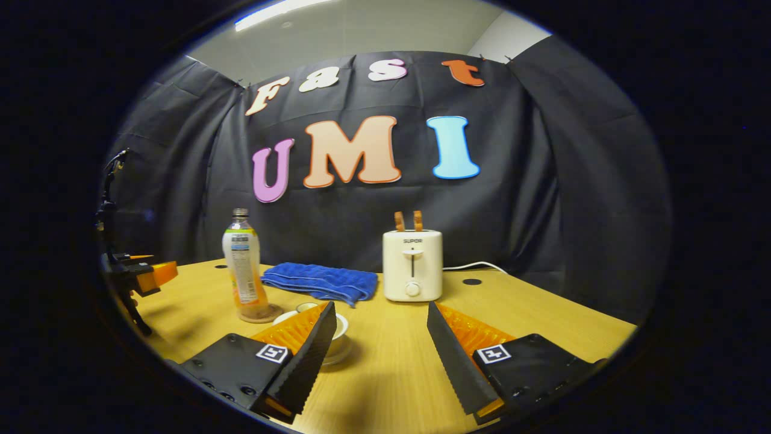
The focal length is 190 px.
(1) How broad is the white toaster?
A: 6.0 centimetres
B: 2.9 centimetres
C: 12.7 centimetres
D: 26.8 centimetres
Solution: C
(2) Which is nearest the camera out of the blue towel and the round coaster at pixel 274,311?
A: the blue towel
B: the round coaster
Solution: B
